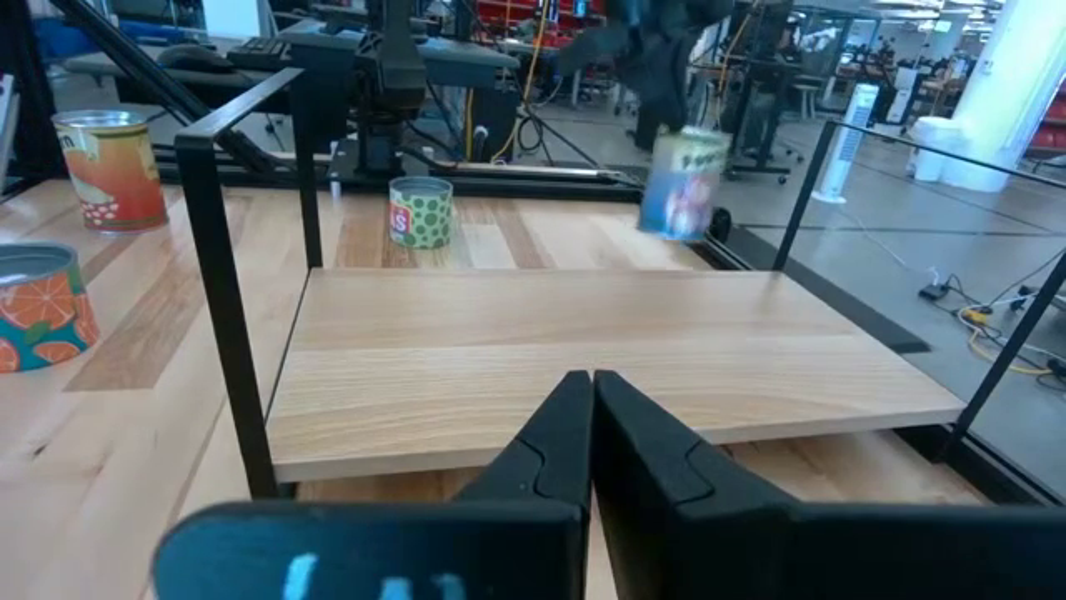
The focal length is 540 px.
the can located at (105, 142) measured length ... 11.0 cm
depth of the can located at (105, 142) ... 47.6 cm
